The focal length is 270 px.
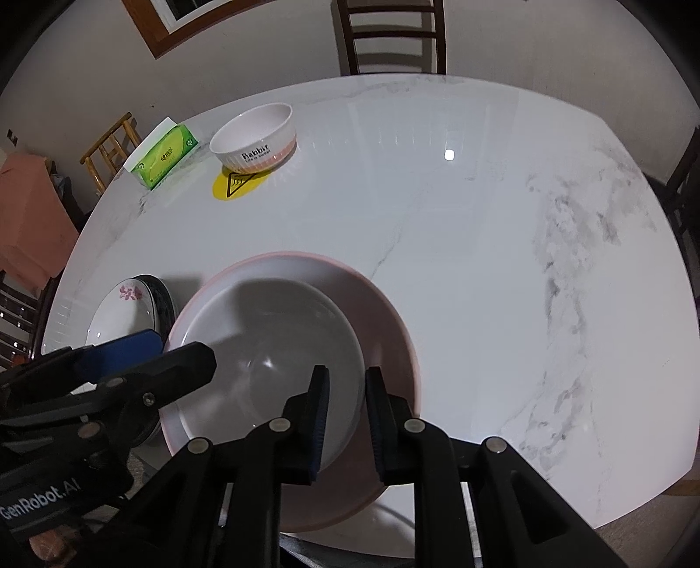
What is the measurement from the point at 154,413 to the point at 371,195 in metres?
0.258

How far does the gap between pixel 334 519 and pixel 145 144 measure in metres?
0.604

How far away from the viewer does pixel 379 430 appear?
7.9 cm

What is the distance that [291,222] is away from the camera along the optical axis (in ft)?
0.867

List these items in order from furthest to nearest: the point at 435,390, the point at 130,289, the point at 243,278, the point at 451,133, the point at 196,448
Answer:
the point at 451,133, the point at 130,289, the point at 435,390, the point at 243,278, the point at 196,448

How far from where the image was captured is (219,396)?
153 millimetres

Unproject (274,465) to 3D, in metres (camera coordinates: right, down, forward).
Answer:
(-0.019, 0.045, 0.062)

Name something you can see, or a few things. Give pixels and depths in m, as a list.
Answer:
- grey-white bowl (271, 349): 0.169 m
- flowered white plate (127, 310): 0.246 m
- wider pink-rimmed bowl (385, 323): 0.124 m
- green tissue box (163, 157): 0.362 m

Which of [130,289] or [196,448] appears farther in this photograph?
[130,289]

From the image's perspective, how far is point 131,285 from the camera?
0.774 feet

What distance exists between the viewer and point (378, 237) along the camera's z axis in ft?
0.778

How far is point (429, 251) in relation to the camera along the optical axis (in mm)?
223

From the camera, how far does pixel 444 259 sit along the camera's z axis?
21.7 centimetres

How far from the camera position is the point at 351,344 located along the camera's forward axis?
125 mm

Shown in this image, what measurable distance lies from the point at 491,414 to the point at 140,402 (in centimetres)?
20.6

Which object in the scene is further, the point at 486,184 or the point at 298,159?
the point at 298,159

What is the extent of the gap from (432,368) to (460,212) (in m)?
0.151

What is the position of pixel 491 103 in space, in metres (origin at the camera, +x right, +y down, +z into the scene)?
(0.245, -0.333, 0.307)
